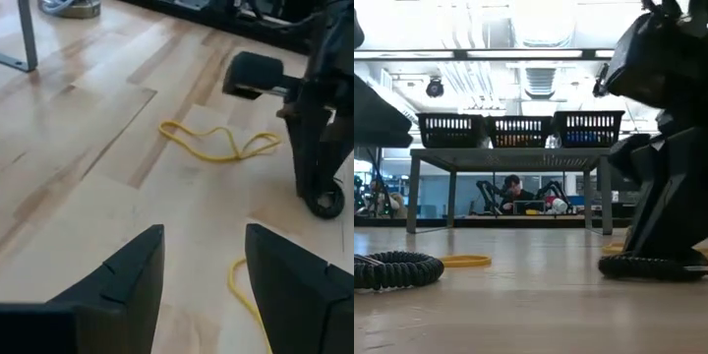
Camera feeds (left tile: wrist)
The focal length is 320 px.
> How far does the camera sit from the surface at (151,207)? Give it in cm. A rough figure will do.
The surface at (151,207) sits about 25cm away.
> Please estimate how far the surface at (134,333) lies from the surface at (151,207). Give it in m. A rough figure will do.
The distance is about 0.18m.
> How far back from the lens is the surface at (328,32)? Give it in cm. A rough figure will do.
Its depth is about 25cm.
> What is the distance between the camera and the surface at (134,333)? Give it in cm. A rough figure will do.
Maybe 6cm.
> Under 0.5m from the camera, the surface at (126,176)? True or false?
True
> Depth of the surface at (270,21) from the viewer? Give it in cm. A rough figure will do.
It's 59cm away.
